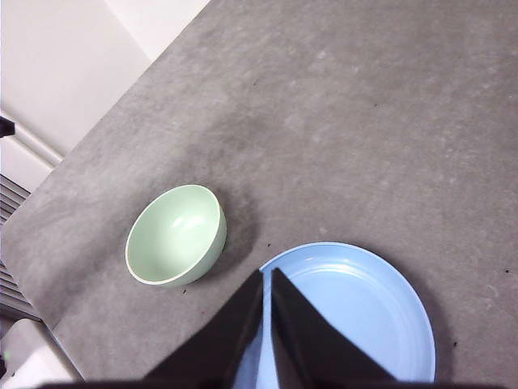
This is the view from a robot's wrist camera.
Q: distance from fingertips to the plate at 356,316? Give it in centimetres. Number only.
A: 26.2
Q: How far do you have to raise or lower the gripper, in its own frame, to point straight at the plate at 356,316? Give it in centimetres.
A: down: 16.7
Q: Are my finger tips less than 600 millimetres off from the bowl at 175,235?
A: yes
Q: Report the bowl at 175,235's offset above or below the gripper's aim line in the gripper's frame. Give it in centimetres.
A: down: 16.6
